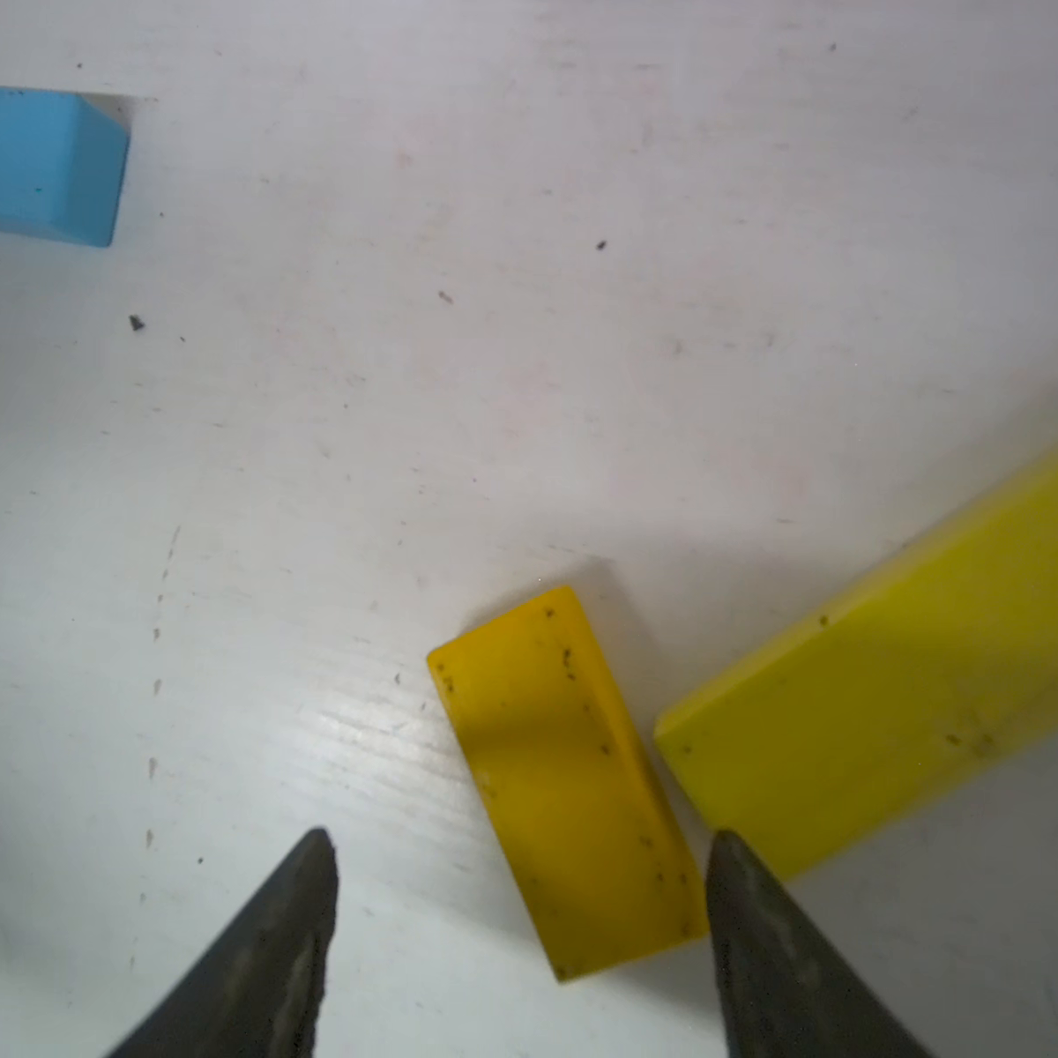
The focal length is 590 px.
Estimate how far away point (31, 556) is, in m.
0.15
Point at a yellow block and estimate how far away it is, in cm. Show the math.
Position in the image: (555, 751)
Edge pixels: (490, 819), (647, 754)
Span in the image = sqrt((647 - 490)^2 + (819 - 754)^2) = 170 px
Actual span ≈ 3.0 cm
Distance = focal length * actual span / span in the image = 590 * 3.0 / 170 = 10.4 cm
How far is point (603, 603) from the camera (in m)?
0.11
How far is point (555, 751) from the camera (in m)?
0.10
